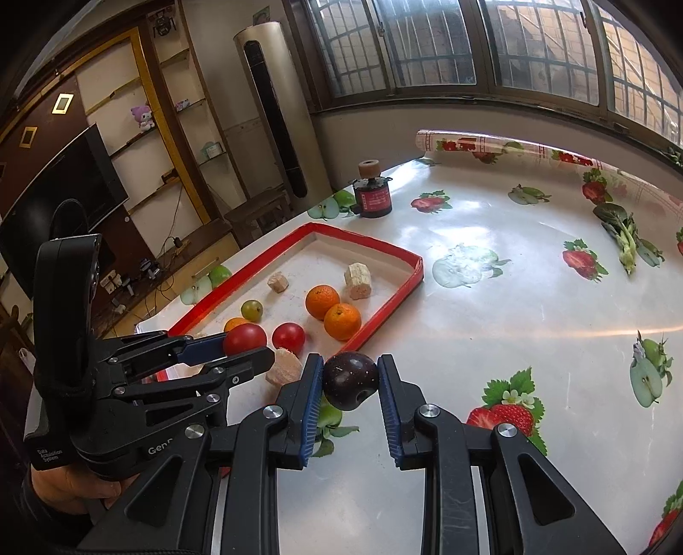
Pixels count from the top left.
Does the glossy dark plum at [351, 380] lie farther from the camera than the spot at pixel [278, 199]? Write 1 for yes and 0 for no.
0
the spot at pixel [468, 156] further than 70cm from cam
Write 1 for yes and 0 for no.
0
